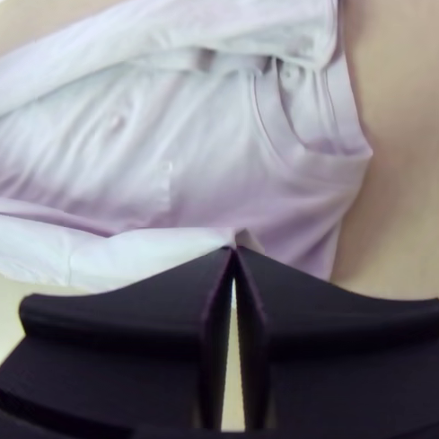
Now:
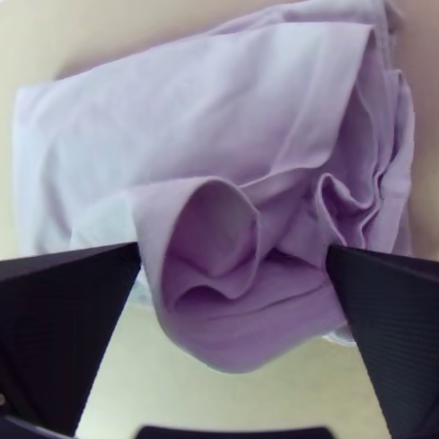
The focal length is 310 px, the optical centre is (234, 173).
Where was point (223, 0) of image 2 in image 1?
[98, 3]
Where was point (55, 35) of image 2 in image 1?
[10, 36]
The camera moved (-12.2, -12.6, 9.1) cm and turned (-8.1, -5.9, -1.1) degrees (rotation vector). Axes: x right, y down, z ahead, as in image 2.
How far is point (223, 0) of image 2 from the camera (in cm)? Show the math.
Same point in image 1: (98, 3)
Lens distortion: too large to triangulate
Depth by eye ≈ 19.8 cm
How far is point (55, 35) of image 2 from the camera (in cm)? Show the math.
Same point in image 1: (10, 36)
Lens distortion: too large to triangulate
Depth by eye ≈ 26.2 cm
